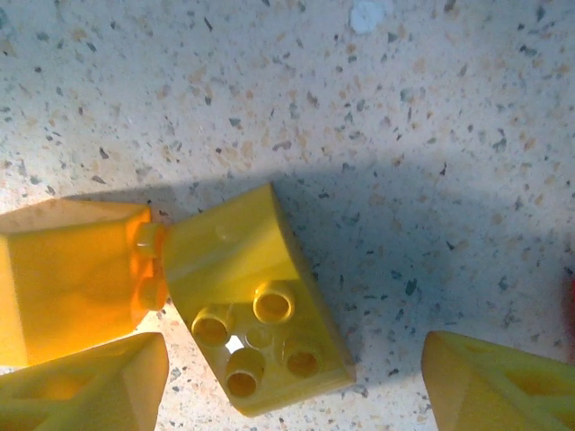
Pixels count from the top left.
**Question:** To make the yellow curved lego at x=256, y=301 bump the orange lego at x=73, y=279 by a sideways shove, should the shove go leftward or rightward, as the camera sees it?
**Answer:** leftward

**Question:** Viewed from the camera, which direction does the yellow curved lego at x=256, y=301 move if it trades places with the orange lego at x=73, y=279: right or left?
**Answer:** left

